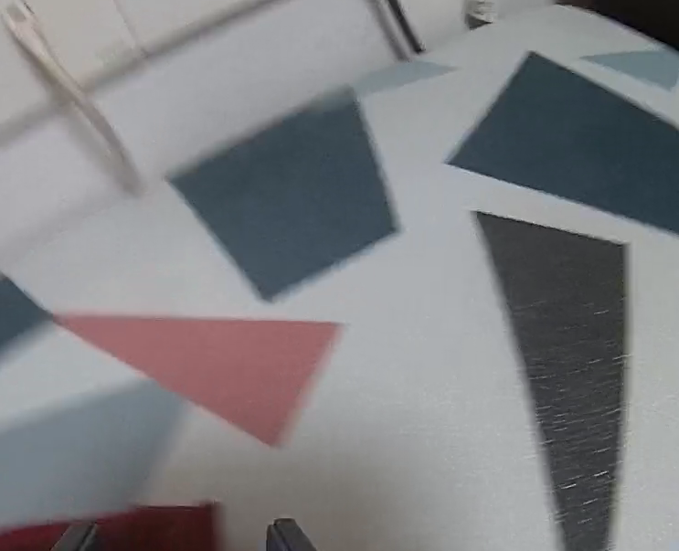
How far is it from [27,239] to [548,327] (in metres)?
0.26

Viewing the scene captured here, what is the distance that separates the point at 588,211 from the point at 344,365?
11.5 cm

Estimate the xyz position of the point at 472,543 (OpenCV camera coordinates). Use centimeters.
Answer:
(3.9, 7.1, 17.5)

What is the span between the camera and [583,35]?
1.165 ft

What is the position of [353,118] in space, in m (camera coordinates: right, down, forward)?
(0.009, -0.079, 0.339)

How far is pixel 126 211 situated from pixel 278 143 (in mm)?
84

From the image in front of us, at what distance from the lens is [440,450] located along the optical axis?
198mm

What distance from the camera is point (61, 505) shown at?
21.1 centimetres

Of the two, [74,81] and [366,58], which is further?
[366,58]

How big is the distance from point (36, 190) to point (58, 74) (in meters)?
0.07

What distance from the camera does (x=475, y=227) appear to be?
26.3cm

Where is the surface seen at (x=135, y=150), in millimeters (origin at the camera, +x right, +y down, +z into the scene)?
(-101, -66, 335)

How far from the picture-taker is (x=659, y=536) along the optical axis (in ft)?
0.53

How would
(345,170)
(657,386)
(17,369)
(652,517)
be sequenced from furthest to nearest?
(345,170) > (17,369) > (657,386) > (652,517)

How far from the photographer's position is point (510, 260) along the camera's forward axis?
0.25 metres

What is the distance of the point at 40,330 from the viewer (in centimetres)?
28.2

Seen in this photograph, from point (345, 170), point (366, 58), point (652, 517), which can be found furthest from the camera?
point (366, 58)

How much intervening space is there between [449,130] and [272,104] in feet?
0.33

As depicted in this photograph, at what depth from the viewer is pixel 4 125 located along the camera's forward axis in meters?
0.30

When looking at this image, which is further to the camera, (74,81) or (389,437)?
(74,81)

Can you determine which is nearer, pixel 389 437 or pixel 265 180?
pixel 389 437

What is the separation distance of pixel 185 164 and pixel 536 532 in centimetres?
25.4

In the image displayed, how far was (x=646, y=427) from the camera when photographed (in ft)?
0.61
